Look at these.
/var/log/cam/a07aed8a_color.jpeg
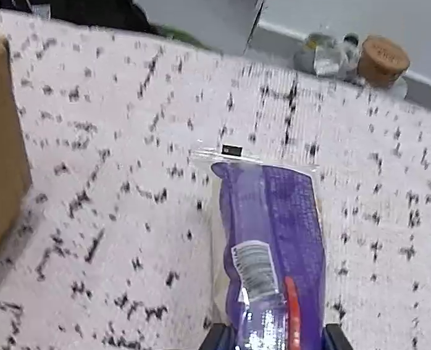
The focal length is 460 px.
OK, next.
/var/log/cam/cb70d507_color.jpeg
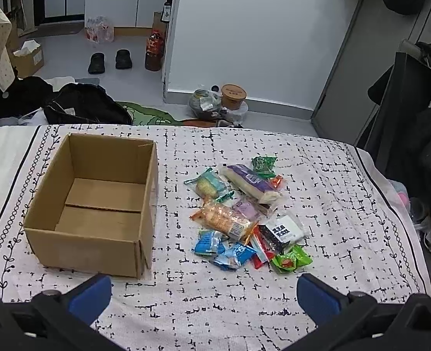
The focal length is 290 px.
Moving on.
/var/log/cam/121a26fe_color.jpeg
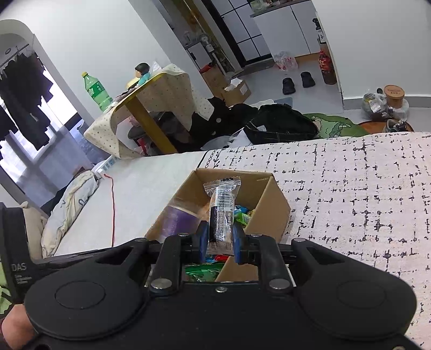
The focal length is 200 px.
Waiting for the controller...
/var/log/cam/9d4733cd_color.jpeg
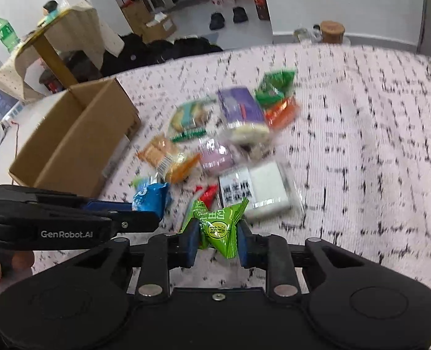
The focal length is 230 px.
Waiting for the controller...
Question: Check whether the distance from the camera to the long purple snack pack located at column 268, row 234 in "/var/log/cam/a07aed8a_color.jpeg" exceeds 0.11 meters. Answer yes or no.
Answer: Yes.

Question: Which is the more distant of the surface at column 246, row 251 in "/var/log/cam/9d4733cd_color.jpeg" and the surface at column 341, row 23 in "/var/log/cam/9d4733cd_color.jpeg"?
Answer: The surface at column 341, row 23 in "/var/log/cam/9d4733cd_color.jpeg".

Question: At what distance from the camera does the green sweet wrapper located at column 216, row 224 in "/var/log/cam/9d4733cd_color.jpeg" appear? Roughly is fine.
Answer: 0.14 meters.

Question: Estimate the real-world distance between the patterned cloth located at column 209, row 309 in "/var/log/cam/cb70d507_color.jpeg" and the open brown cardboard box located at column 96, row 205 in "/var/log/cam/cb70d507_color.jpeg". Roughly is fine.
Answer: 0.26 meters.

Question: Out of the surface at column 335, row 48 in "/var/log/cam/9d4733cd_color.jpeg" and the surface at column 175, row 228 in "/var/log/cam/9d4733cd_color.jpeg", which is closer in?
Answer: The surface at column 175, row 228 in "/var/log/cam/9d4733cd_color.jpeg".

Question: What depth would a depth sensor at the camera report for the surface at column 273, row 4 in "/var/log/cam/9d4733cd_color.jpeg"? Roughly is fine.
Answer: 0.98 meters.

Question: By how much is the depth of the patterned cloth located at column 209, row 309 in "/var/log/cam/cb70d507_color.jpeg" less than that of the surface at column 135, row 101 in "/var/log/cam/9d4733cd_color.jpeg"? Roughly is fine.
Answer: 0.09 meters.

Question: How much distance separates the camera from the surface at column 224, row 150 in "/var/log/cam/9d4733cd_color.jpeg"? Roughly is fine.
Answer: 0.25 meters.

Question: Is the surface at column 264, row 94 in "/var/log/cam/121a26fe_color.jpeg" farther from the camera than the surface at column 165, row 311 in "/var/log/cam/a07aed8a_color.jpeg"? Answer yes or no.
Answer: Yes.

